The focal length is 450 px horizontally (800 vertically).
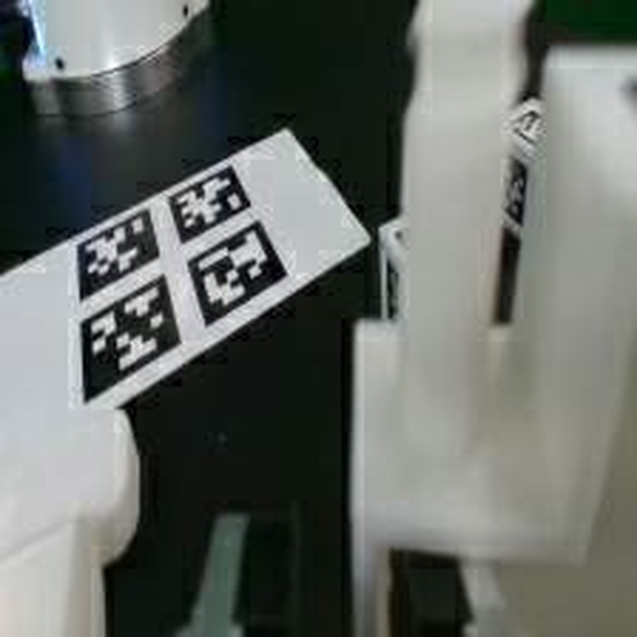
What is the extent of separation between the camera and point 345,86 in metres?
0.387

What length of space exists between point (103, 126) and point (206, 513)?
32.1cm

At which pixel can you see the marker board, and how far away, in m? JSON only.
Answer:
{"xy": [177, 274], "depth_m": 0.268}

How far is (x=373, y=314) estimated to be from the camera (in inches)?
8.82

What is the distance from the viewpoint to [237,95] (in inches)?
16.19

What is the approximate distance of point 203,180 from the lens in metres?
0.329

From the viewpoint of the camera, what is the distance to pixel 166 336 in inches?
9.34

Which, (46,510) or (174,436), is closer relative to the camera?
(46,510)

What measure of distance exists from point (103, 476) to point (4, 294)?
0.572ft

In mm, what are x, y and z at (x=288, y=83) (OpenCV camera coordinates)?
(-31, -118, 410)

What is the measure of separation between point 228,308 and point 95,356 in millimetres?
70

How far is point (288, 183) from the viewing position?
30.8cm

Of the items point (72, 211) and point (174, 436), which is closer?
point (174, 436)

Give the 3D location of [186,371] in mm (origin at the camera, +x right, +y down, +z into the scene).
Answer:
(-67, 16, 221)

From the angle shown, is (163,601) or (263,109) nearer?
(163,601)

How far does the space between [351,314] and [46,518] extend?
0.448 ft

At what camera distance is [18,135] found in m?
0.437

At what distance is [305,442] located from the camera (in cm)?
18.7
